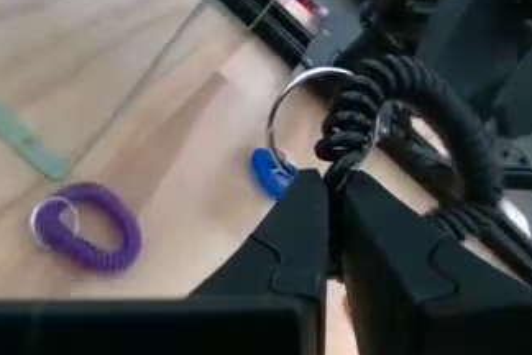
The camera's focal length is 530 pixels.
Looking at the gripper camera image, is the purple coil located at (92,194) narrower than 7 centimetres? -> Yep.
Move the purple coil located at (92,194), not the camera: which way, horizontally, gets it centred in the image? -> Right.
